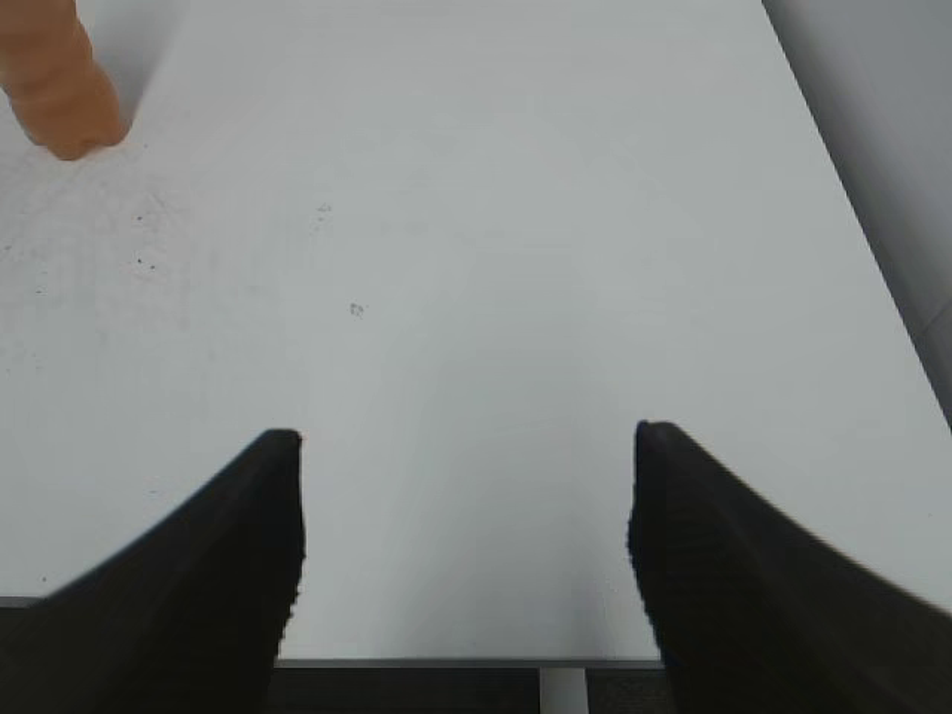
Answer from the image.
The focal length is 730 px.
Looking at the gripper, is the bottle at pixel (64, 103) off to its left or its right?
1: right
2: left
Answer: 2
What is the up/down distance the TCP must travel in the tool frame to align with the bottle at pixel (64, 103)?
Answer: Up 15 millimetres
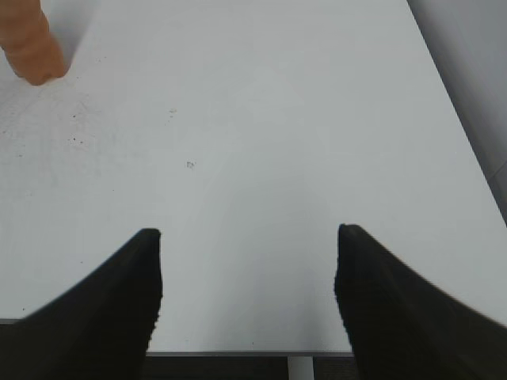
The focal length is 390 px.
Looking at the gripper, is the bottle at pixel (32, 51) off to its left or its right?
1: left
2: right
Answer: 1
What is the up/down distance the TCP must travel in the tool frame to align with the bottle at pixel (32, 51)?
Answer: Up 20 millimetres
